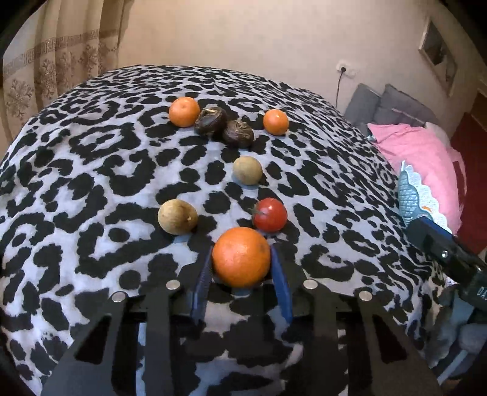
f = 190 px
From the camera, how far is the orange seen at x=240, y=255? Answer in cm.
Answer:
10.2 centimeters
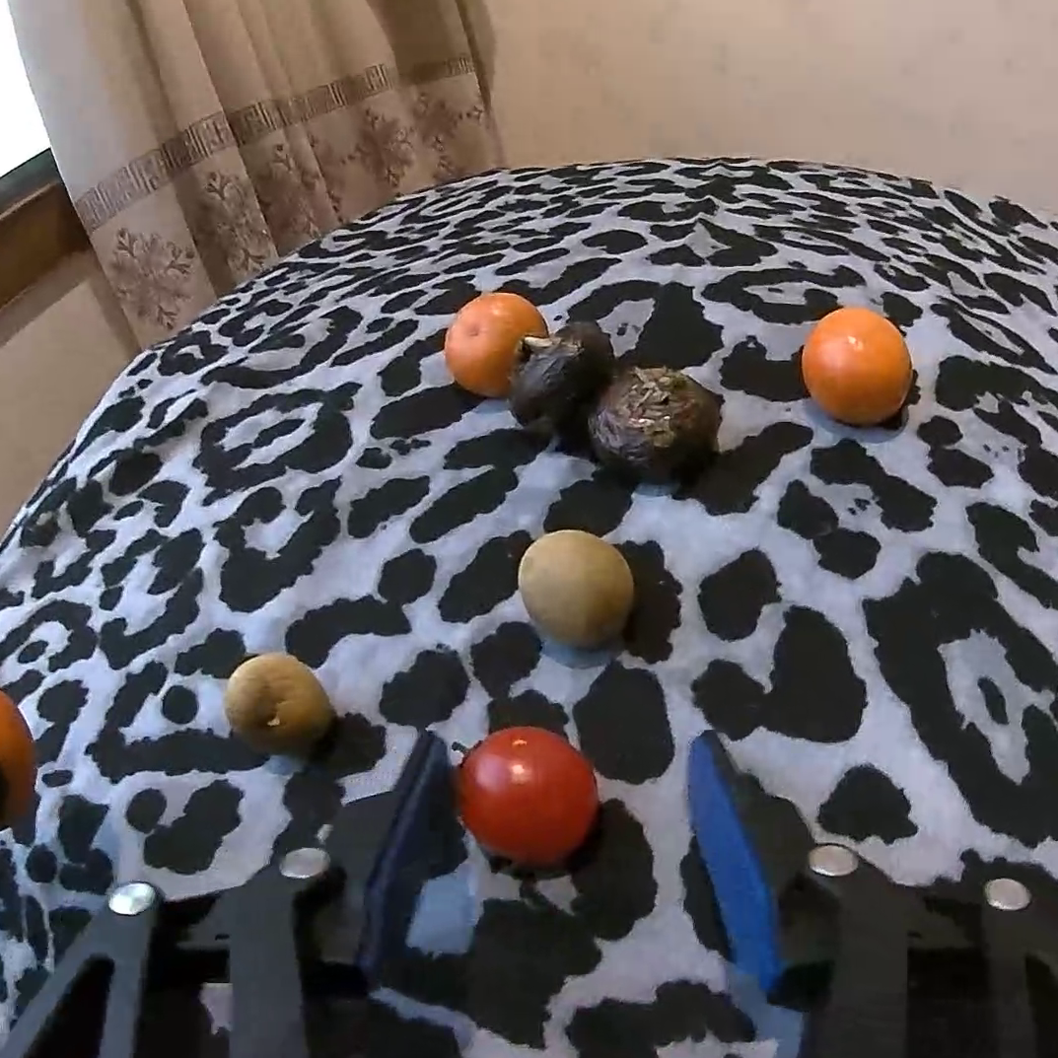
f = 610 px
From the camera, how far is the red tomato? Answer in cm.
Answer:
10.8 centimeters
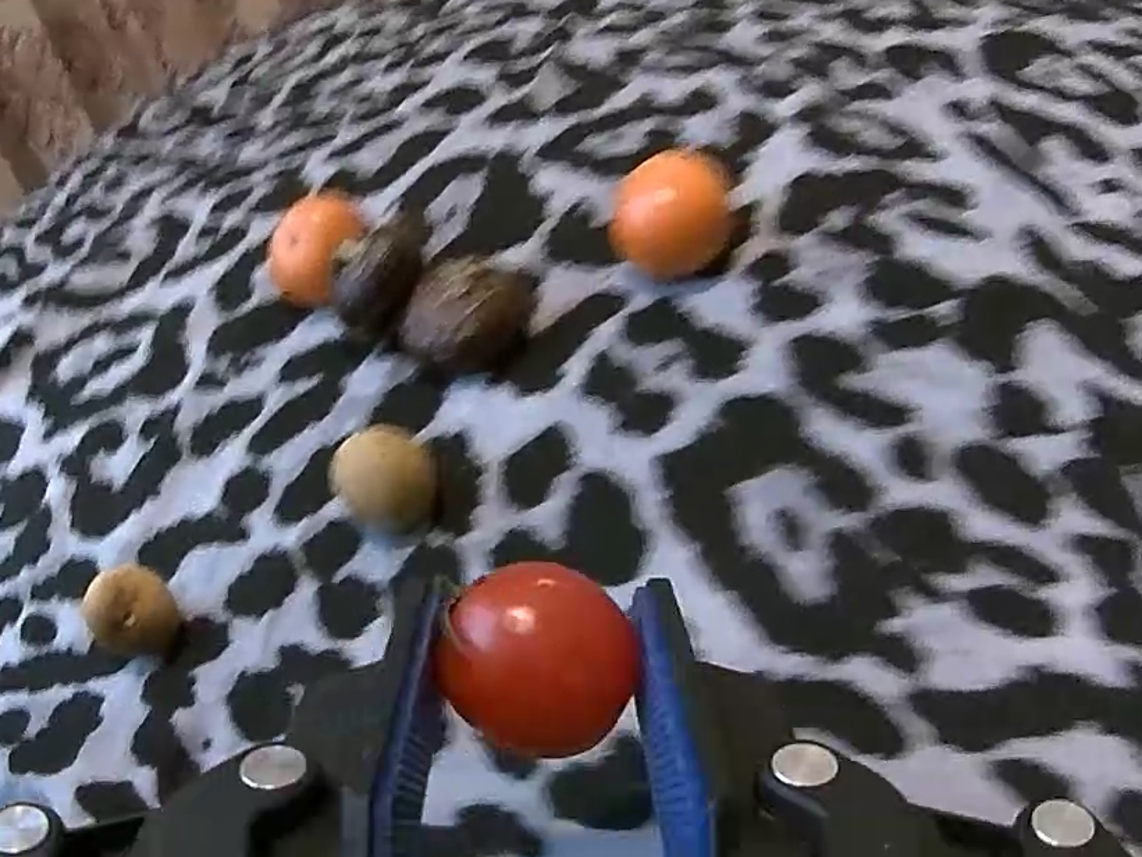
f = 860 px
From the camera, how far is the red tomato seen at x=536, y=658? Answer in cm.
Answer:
11.1 centimeters
